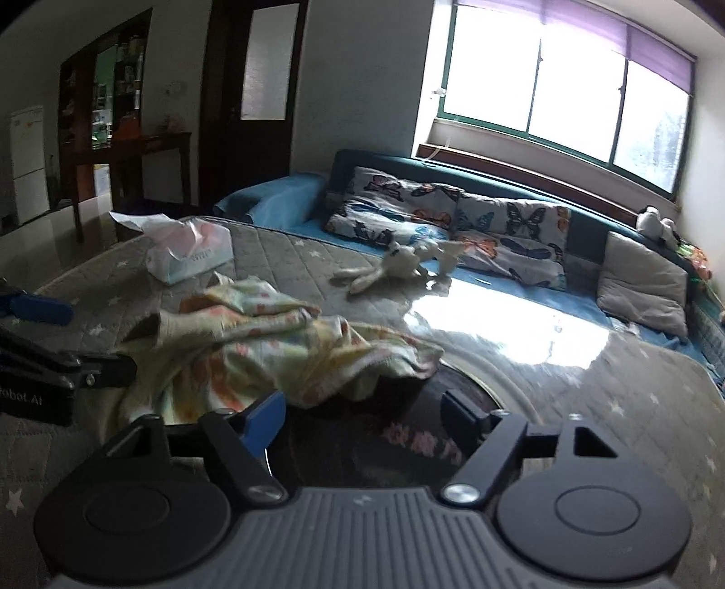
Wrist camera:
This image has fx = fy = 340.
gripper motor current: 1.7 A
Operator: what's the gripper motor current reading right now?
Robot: the gripper motor current is 1.7 A.
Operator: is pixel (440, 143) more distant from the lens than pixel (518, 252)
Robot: Yep.
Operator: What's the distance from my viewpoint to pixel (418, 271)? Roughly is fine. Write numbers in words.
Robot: Fifty-two centimetres.
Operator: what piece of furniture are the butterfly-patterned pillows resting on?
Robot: they're resting on the blue sofa.
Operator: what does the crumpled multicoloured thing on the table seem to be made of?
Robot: it seems to be made of soft fabric.
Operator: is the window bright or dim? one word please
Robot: bright
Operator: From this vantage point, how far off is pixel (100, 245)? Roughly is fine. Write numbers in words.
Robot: Two hundred four centimetres.
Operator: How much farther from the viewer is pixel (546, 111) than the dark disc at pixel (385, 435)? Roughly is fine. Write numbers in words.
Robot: One hundred sixty centimetres.
